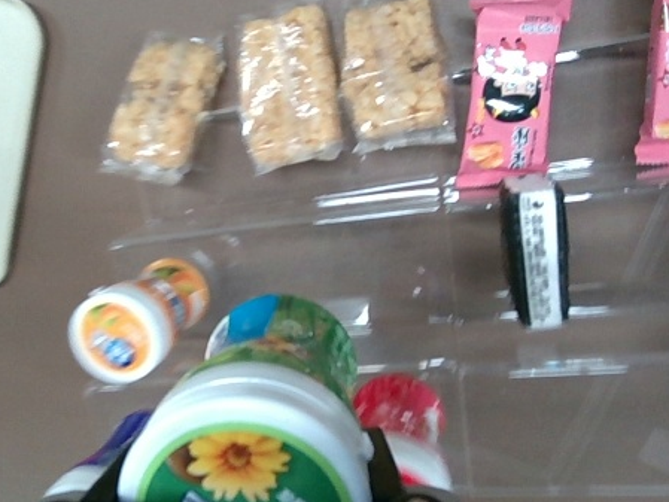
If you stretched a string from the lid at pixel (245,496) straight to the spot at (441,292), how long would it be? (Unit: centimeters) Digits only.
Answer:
35.2
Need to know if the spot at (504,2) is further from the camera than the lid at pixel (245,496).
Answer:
yep
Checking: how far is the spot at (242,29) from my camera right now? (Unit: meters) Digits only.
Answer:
0.421
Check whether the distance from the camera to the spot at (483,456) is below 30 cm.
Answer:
nope
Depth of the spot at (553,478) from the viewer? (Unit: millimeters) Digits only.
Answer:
474
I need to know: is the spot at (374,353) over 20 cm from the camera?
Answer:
yep
